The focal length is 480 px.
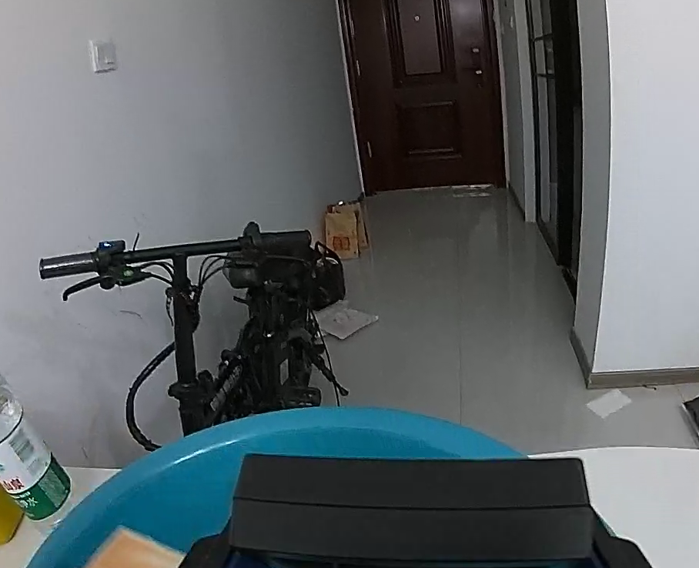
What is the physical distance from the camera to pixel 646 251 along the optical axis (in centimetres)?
120.6

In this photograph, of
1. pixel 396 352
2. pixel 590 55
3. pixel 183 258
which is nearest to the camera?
pixel 183 258

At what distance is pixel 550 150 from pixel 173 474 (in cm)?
254.3

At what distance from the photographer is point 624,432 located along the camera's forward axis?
120.7cm

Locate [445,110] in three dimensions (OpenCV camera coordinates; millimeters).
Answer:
(738, -1452, 3670)

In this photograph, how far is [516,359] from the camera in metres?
1.653

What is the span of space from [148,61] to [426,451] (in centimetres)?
140.2

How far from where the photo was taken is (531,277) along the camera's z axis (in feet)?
7.382

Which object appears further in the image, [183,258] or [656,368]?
[656,368]

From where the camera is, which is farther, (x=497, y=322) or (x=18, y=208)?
(x=497, y=322)

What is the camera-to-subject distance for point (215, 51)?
1.611 metres

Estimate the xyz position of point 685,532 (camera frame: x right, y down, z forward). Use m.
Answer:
(0.242, 0.172, 0.243)

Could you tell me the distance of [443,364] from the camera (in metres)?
1.711

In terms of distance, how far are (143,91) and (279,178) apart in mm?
1083

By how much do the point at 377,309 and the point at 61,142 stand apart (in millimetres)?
1579

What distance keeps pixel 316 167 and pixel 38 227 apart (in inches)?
82.82

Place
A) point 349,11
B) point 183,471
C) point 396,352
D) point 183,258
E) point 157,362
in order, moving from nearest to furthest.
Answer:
point 183,471, point 183,258, point 157,362, point 396,352, point 349,11

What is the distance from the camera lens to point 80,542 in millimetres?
229

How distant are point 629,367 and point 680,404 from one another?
22.4 centimetres

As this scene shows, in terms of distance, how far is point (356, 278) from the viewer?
8.289ft

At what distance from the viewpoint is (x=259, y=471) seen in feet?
0.289

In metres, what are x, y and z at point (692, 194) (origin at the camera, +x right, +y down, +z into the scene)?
(0.963, -0.308, 1.091)

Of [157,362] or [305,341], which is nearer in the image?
[157,362]
